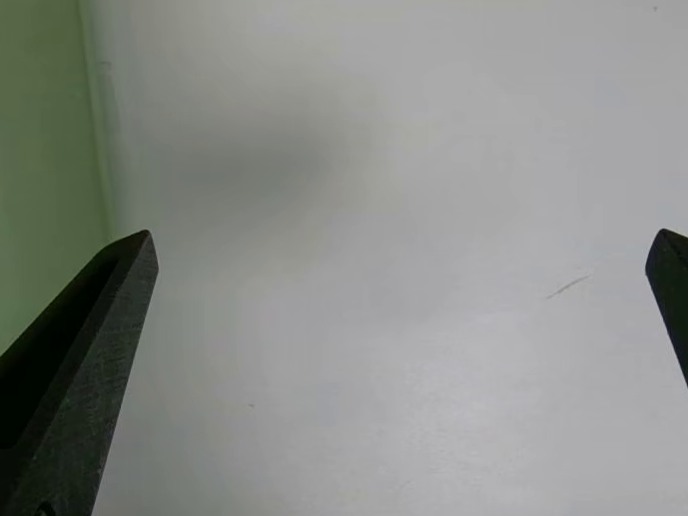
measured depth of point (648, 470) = 307mm
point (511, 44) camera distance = 296mm
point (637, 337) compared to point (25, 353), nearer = point (25, 353)
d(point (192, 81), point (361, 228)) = 99mm
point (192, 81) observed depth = 287mm
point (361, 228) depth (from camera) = 295mm
